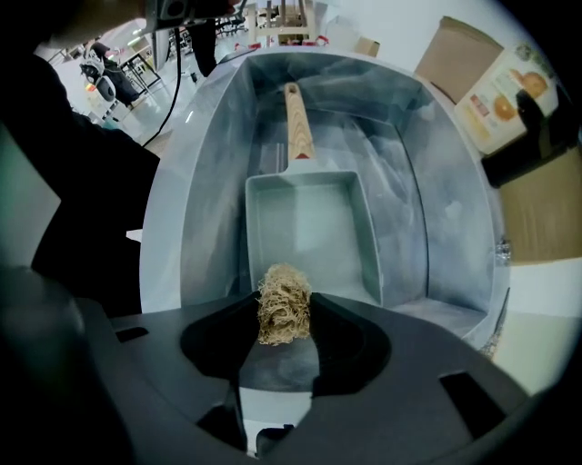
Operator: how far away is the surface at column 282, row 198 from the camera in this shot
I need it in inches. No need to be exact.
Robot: 8
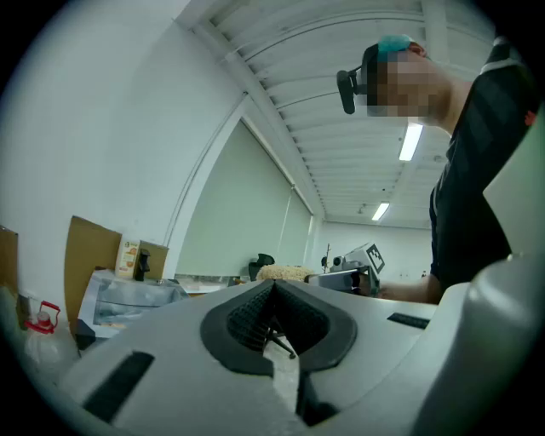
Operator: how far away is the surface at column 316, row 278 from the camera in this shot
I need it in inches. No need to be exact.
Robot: 7
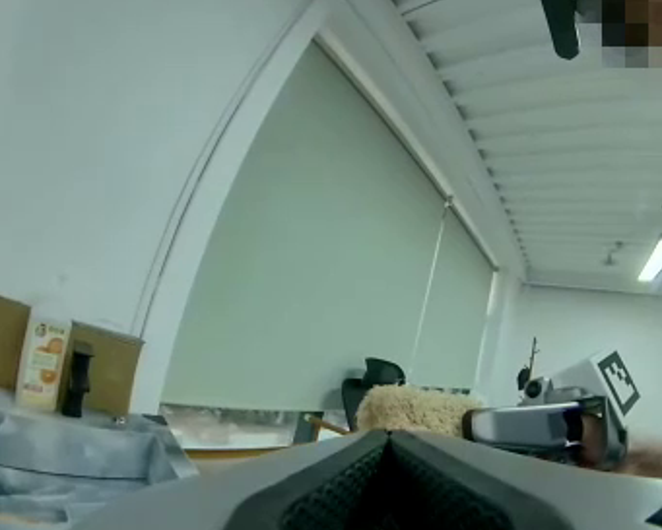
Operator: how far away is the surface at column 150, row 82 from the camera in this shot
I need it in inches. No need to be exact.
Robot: 31
